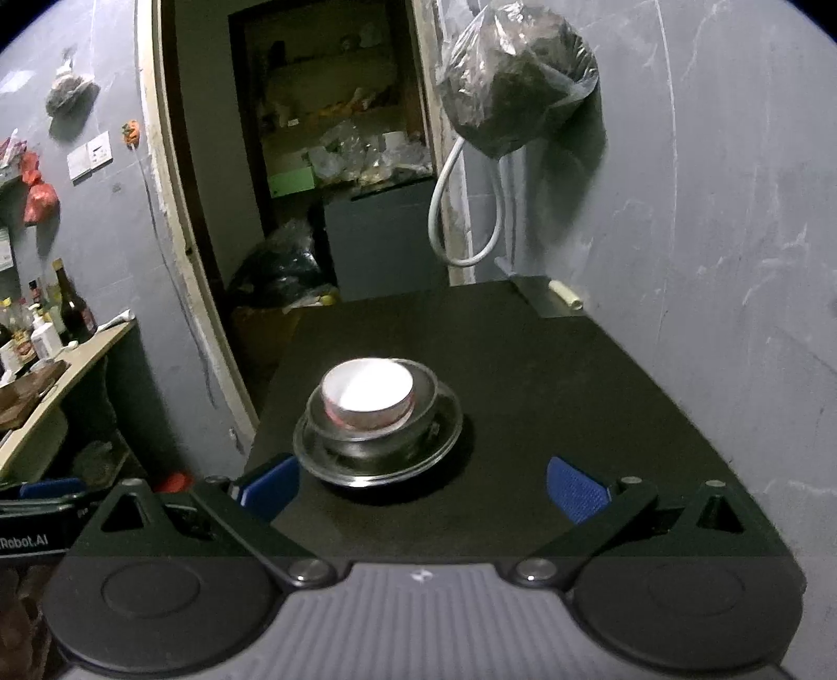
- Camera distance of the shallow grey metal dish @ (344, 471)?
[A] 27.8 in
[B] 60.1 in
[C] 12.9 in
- [C] 12.9 in
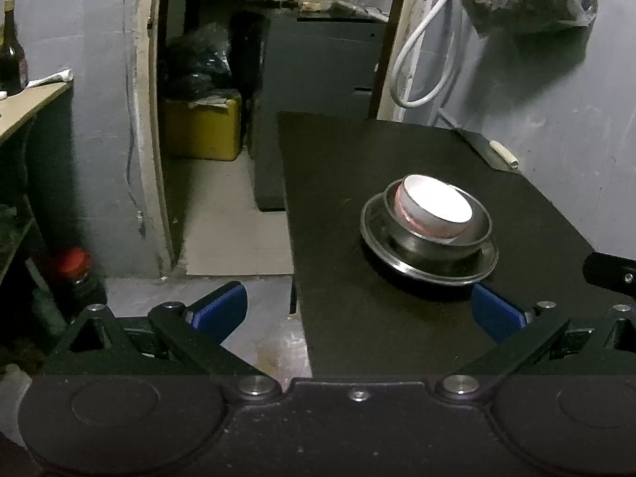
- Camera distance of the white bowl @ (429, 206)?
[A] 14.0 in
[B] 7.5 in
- [A] 14.0 in
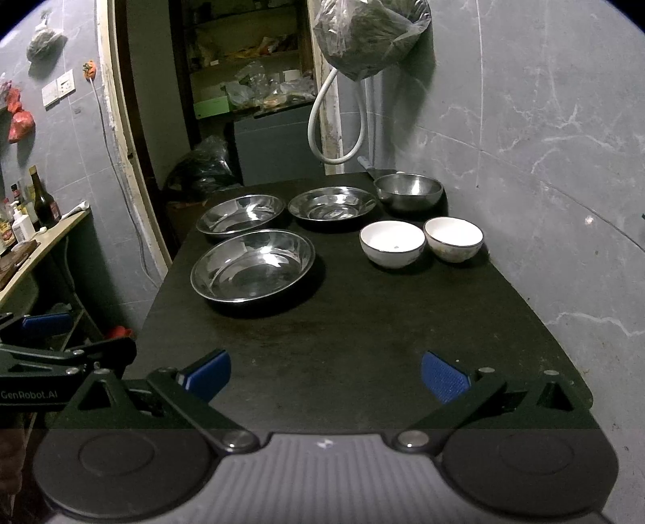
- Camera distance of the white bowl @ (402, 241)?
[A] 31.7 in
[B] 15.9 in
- [B] 15.9 in
